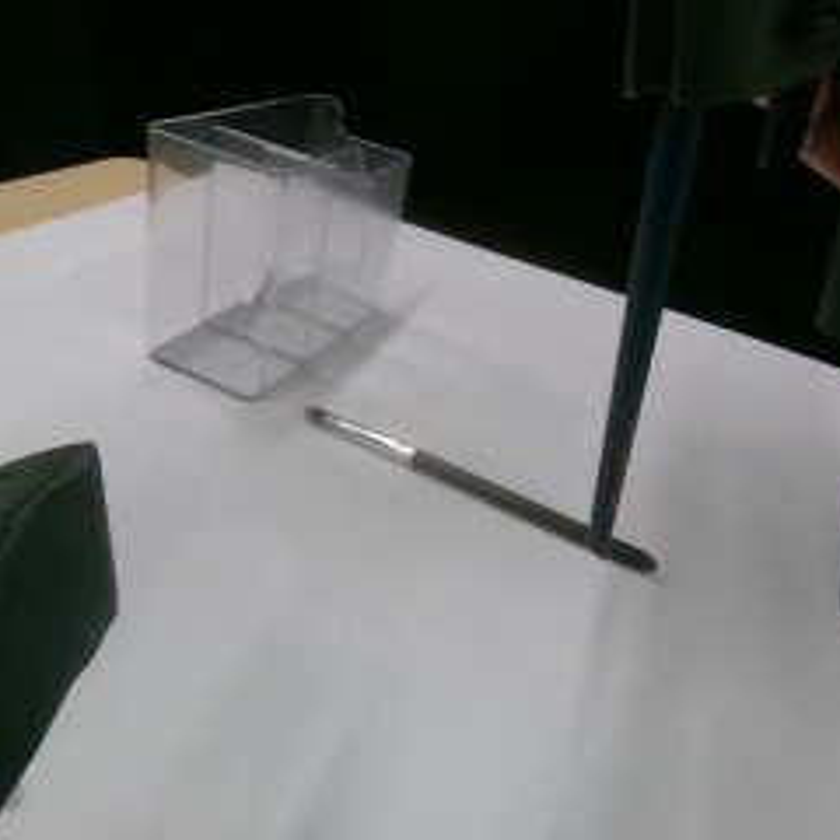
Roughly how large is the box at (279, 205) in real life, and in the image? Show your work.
Real size: about 13.2 cm
Endpoints: (279, 103), (279, 383)
Size in the image = 383 - 103 = 280 px
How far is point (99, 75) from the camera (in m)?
1.10
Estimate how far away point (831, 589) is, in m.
0.29
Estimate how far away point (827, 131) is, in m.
0.20
